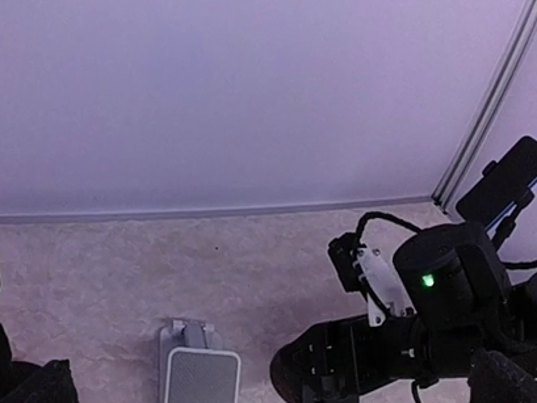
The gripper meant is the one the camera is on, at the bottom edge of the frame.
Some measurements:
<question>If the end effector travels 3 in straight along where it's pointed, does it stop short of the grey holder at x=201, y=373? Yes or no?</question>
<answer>yes</answer>
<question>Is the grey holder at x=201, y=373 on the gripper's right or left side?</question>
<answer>left</answer>
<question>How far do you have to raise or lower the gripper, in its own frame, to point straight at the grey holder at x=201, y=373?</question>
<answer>down: 9.7 in</answer>
